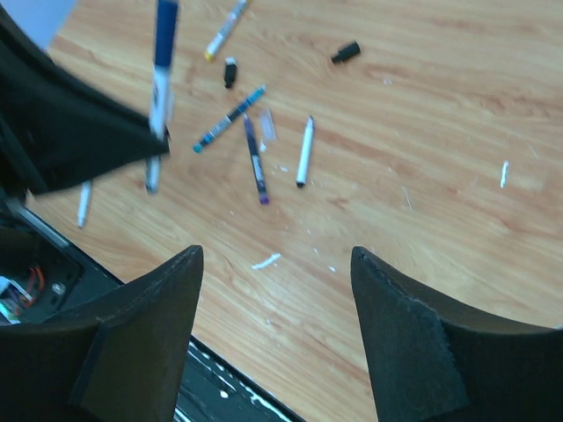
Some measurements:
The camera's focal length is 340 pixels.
For a time-of-flight sensor at the lens, would the white pen at pixel (x=310, y=129) or the blue-capped pen at pixel (x=163, y=39) return its echo earlier? Answer the white pen at pixel (x=310, y=129) or the blue-capped pen at pixel (x=163, y=39).
the blue-capped pen
Compared with the right side of the image, does the left side show less or more of the blue-capped pen at pixel (x=163, y=39)?
more
In a Cartesian frame with y pointing up over the image, would subtracting the y of the black pen cap at pixel (x=350, y=50) from the y of the white pen at pixel (x=310, y=129) give a positive or negative number?
negative
In a horizontally flipped copy of this photo, which side of the black pen cap at pixel (x=350, y=50) would the blue-capped pen at pixel (x=163, y=39) be on: left or right?
right
